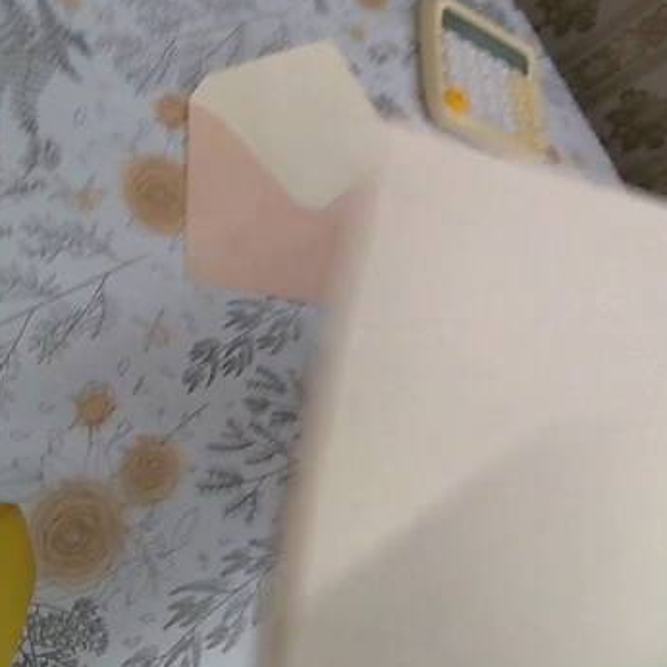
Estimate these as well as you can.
Input: Setting something down next to the letter near column 504, row 430 but not between the envelope near column 255, row 209 and the letter near column 504, row 430, which side of the letter near column 504, row 430 should it go, left or right?
Output: right
Input: If the envelope near column 255, row 209 were shoved sideways into the letter near column 504, row 430, which side of the envelope near column 255, row 209 would take the hit, right or left, as the camera sees it?
Output: right
Input: Assuming identical actual sizes, which would cover fewer pixels: the envelope near column 255, row 209 or the letter near column 504, row 430?
Output: the envelope
